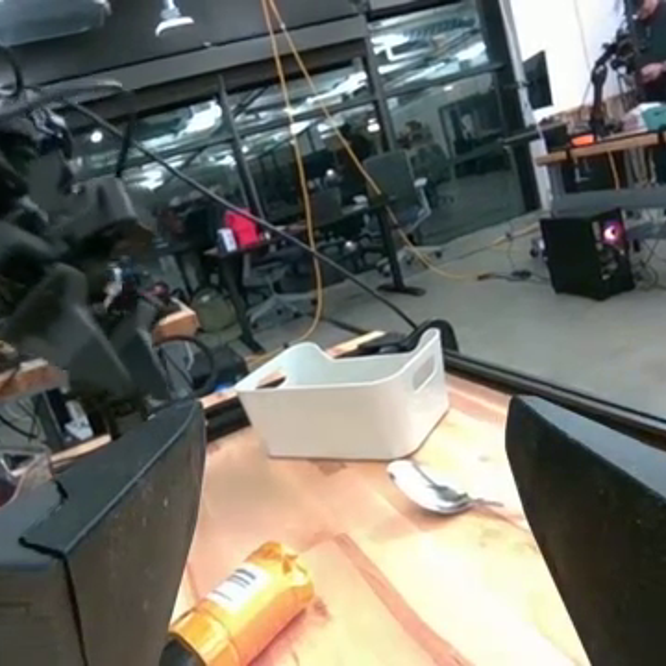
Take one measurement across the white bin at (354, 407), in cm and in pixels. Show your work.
True span ≈ 20.1 cm
Edge pixels: (247, 411), (446, 391)
Apparent span = √((446 - 247)² + (411 - 391)²) = 200 px
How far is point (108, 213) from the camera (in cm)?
39.7
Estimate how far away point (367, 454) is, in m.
0.560
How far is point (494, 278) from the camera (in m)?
4.517
